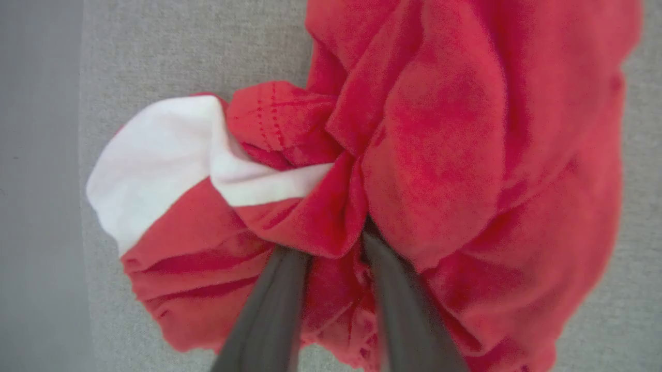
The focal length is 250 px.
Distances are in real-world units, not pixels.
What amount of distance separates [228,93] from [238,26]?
1.15 inches

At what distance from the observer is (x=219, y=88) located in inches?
4.50

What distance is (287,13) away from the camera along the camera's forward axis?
10.5 centimetres

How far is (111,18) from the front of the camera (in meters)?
0.121

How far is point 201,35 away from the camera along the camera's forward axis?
113 mm

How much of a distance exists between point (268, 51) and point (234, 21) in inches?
0.83

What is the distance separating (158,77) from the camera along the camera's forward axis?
120 millimetres

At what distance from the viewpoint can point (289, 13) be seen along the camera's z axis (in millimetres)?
105

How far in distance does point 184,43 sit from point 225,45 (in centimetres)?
2.2

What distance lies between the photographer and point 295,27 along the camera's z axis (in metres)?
0.105

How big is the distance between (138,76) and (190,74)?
0.030 m

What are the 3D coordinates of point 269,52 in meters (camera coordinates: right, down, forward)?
(-0.026, -0.053, 0.108)

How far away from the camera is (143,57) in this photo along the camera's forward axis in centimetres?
12.1

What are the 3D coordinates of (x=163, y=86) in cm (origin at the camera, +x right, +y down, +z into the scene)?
(-8.0, -4.4, 12.0)

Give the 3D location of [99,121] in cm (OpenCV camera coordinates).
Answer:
(-12.0, -2.8, 12.8)

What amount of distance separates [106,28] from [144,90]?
0.124 ft

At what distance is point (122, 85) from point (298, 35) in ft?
0.309

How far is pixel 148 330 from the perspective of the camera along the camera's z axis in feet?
0.492
